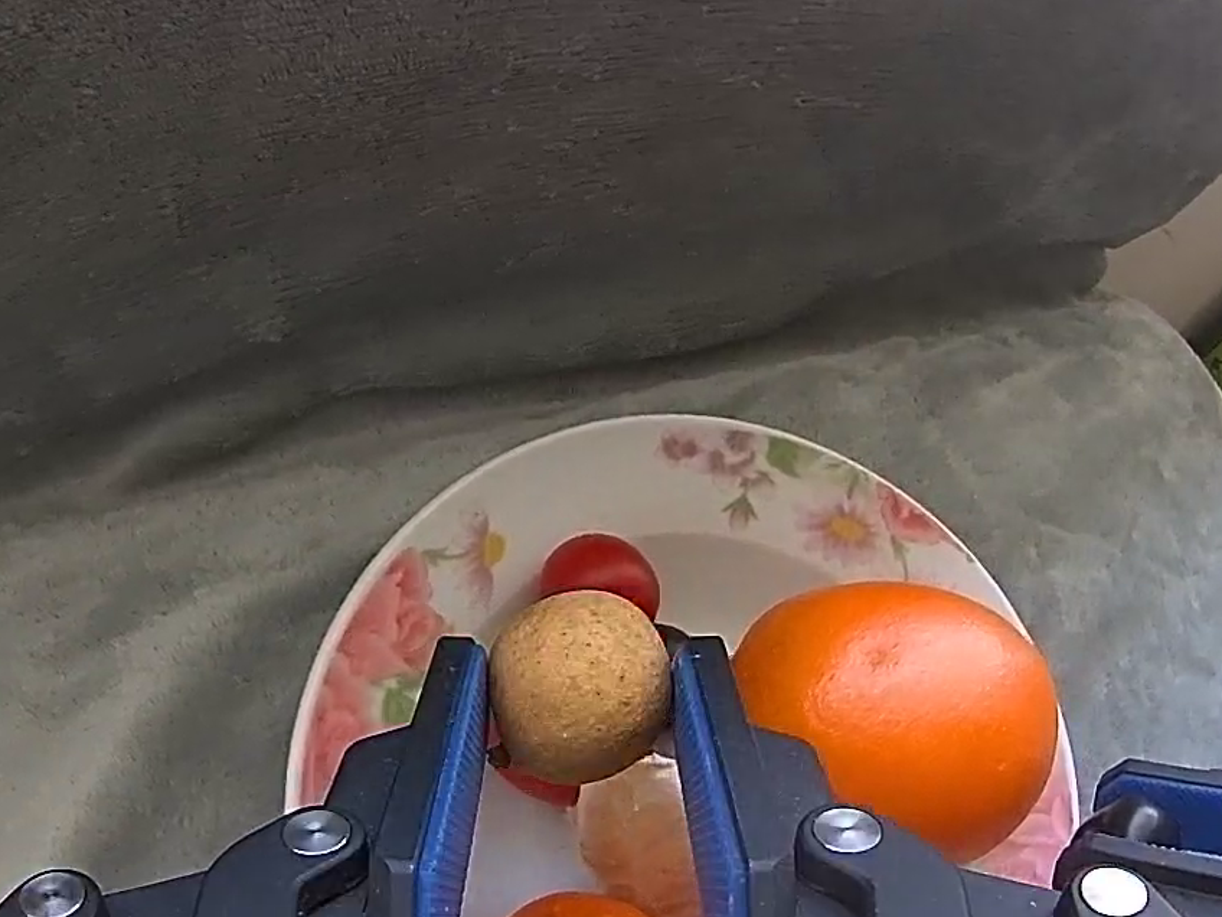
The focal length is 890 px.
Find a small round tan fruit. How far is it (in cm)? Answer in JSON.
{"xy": [578, 676], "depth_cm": 11.6}
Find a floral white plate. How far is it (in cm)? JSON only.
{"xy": [745, 514], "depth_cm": 21.1}
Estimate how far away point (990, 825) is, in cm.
15.3
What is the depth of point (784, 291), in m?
0.261
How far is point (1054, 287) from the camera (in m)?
0.334
